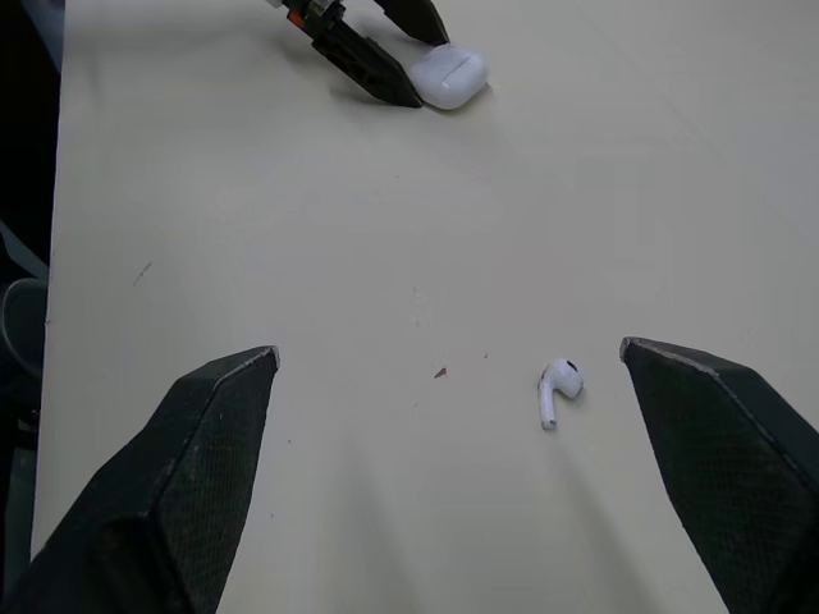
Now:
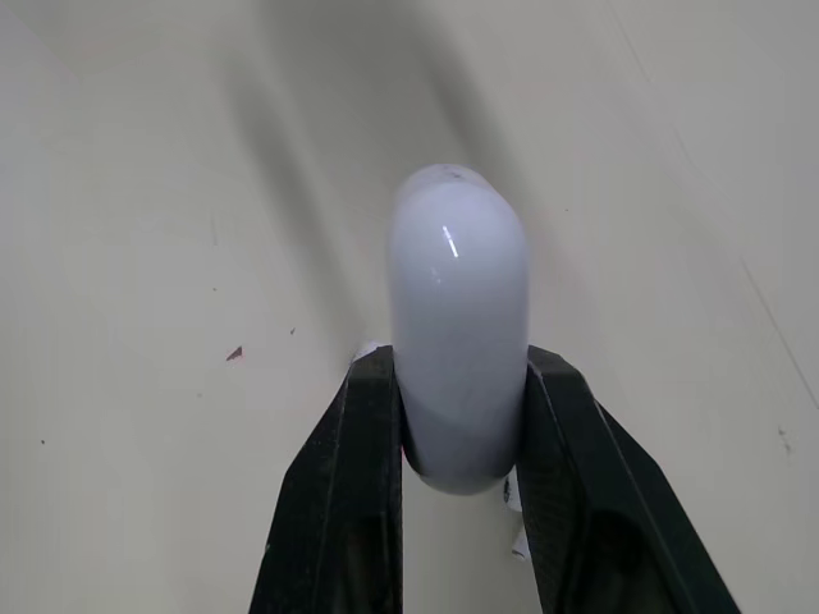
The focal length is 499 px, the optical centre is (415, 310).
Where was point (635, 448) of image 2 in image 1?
on the gripper
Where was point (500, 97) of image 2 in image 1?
[643, 216]
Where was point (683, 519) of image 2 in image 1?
on the gripper
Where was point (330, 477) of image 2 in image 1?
on the gripper
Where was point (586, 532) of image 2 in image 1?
on the gripper
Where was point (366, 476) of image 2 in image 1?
on the gripper
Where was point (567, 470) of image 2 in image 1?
on the gripper
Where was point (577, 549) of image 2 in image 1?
on the gripper
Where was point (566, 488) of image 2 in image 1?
on the gripper
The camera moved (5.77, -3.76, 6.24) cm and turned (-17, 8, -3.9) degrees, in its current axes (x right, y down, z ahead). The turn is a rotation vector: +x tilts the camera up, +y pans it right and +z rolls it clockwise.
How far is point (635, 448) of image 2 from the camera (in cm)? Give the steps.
Match in image 1: it moves with the camera, so can't triangulate
Depth by eye ≈ 6.5 cm
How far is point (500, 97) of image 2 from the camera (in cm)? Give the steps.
Match in image 1: (643, 216)
Lens distortion: small
With the camera's turn undone = (643, 216) rotated by (17, -8, 3.9) degrees = (592, 74)
Parallax in x = 592 - 500 = 92 px
Pixels from centre = 592 - 415 = 177 px
Depth = (focal length × move right - pixels from centre × move ahead) / parallax = (499 × 5.77 - 177 × 6.24) / 92 = (2879.23 - 1104.48) / 92 = 1774.75 / 92 = 19.3 cm
